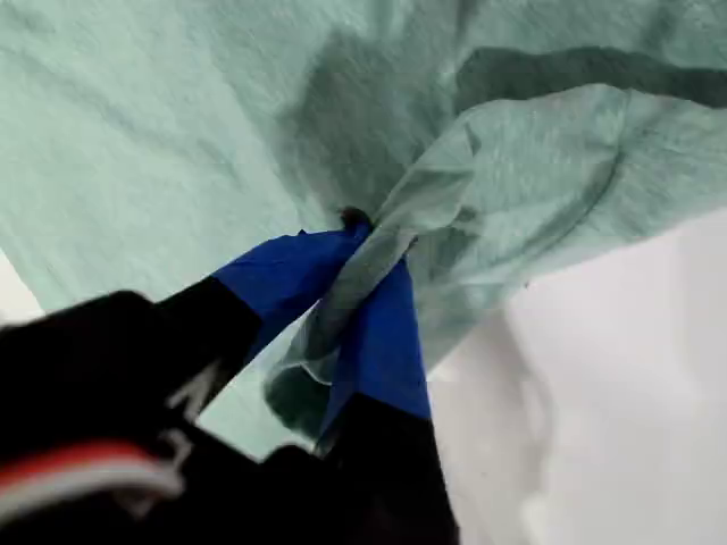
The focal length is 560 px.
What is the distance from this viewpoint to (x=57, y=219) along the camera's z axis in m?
0.291

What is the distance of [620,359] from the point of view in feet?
0.658

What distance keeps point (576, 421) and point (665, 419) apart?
3.0 cm

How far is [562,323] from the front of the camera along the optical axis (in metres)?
0.205

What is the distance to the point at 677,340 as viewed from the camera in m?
0.192

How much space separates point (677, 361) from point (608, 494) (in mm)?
66

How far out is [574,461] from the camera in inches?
8.85

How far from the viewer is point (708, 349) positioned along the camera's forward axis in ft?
0.624

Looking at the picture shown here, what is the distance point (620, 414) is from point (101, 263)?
255mm

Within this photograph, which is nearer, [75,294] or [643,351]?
[643,351]

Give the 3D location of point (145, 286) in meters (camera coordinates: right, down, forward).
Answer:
(-0.111, 0.007, 0.293)

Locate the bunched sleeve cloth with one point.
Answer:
(456, 204)

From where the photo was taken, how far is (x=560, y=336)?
207 millimetres

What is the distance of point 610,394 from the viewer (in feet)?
0.678

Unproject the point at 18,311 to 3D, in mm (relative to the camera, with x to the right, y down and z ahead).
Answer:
(-201, 23, 333)

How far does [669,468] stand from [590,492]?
33 mm
